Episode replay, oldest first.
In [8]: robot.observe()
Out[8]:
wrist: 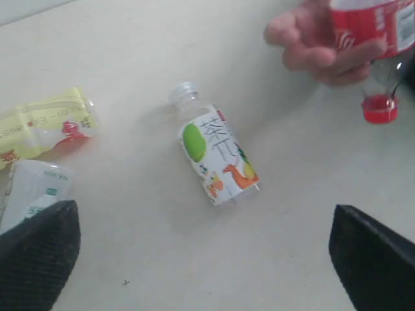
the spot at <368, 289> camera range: 3.8 in
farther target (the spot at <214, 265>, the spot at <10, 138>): The spot at <214, 265>
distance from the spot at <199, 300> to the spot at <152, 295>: 2.3 in
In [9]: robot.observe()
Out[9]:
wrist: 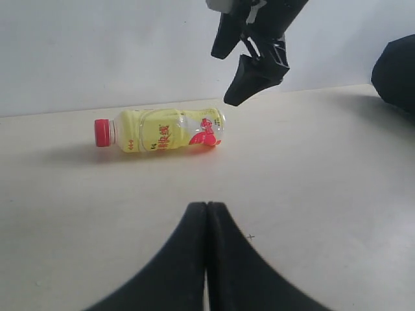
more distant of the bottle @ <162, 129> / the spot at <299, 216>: The bottle @ <162, 129>
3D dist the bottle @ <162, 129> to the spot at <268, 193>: 7.0 in
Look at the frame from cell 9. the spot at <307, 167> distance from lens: 20.3 in
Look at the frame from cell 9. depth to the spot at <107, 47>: 22.0 in
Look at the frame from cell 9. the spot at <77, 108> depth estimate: 23.4 in
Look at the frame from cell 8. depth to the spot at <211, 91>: 19.5 in
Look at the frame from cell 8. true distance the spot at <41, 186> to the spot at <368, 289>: 13.0 in
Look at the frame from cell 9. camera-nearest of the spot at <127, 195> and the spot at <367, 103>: The spot at <127, 195>
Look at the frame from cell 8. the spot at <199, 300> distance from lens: 15.8 in
